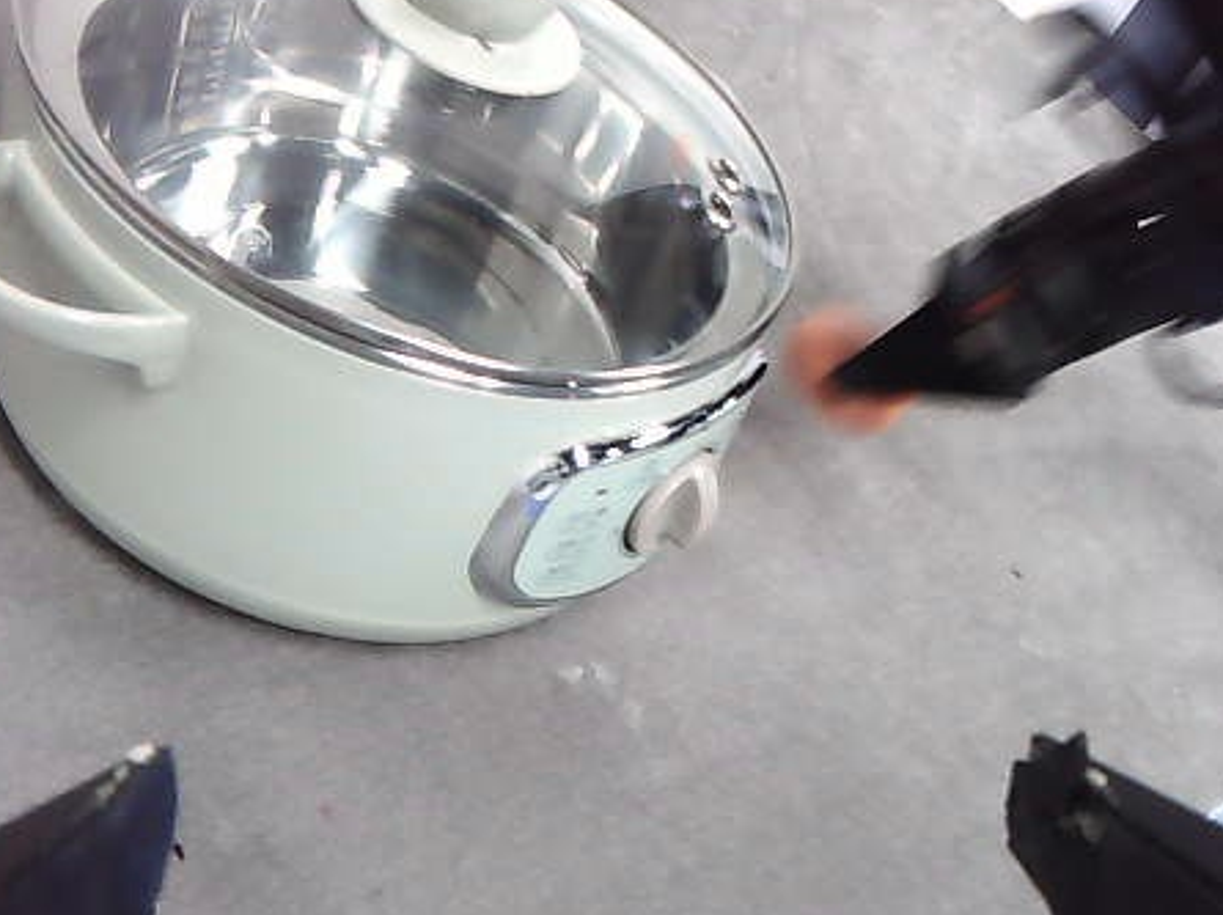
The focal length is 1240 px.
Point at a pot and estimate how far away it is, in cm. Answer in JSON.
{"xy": [361, 339], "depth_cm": 30.2}
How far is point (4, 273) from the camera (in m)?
0.345
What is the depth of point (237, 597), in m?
0.374
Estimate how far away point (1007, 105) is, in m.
0.933
